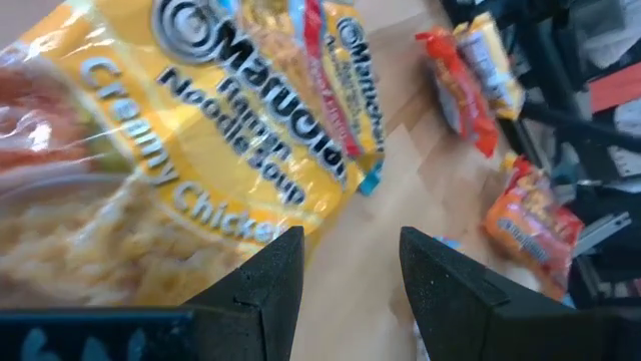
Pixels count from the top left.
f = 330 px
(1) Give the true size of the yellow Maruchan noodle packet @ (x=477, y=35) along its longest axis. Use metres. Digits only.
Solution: 0.117
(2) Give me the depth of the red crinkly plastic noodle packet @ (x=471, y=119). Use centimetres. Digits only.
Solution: 33.0
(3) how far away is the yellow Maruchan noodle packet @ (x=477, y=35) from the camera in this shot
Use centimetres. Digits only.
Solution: 34.8
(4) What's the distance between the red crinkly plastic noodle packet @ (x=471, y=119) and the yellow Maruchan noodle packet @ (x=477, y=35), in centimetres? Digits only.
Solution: 9.8
